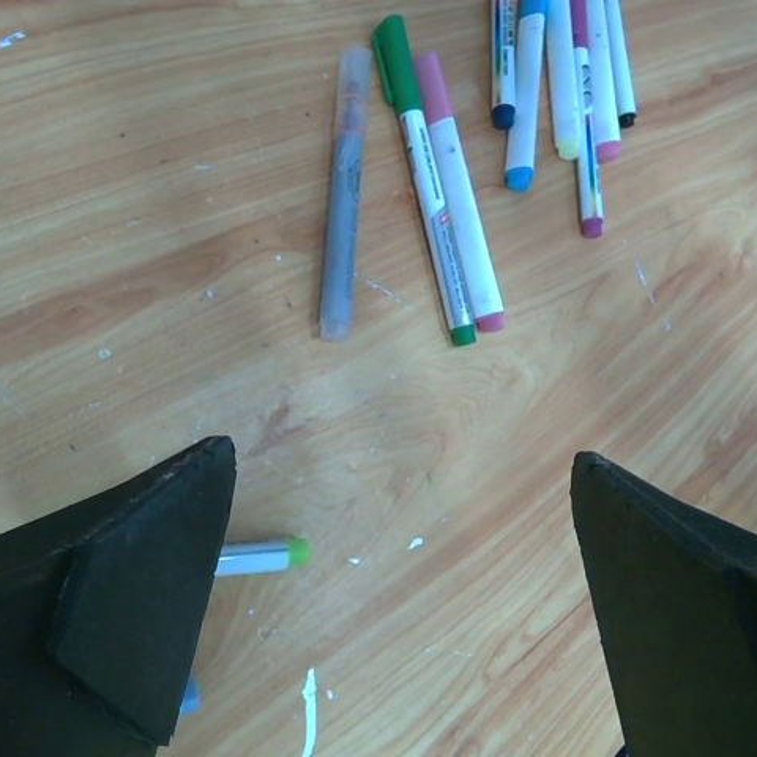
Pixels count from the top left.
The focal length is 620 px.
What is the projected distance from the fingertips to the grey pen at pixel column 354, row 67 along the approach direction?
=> 0.170 m
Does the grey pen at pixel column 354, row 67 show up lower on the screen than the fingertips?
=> No
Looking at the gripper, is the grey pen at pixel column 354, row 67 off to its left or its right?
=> Left
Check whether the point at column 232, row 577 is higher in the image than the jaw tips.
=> No
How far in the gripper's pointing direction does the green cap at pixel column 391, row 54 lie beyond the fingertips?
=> 0.186 m
